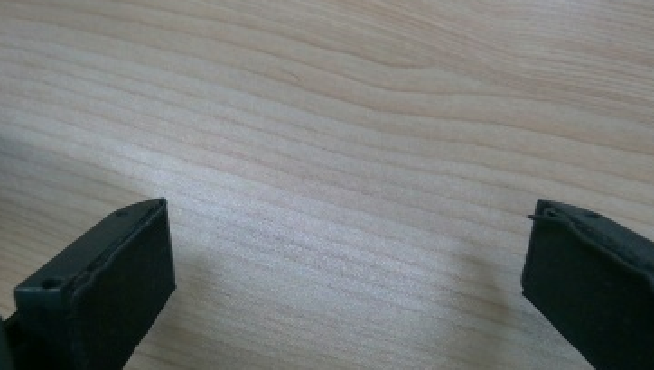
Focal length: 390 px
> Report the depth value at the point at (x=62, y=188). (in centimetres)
11.3 cm
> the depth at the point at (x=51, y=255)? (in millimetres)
105 mm
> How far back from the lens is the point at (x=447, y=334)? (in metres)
0.103 m
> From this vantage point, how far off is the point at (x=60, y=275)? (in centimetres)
5.7 cm
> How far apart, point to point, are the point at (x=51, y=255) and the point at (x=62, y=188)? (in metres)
0.020 m
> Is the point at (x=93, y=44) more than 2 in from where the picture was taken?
yes
